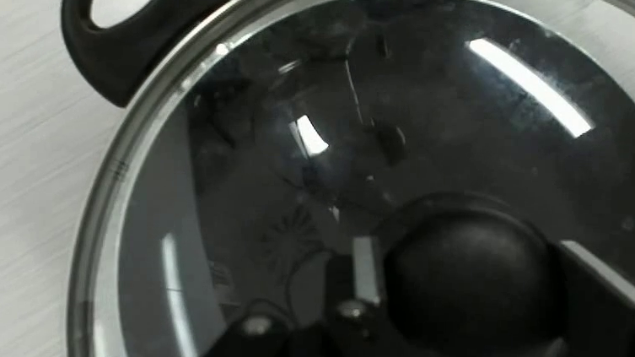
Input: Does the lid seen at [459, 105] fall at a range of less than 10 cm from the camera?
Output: Nope.
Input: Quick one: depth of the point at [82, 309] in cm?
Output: 22.2
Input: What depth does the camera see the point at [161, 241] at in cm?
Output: 22.4
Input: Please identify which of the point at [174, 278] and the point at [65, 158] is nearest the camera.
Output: point at [174, 278]
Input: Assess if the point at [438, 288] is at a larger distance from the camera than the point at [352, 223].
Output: Nope.
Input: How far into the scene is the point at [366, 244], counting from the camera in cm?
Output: 15.7
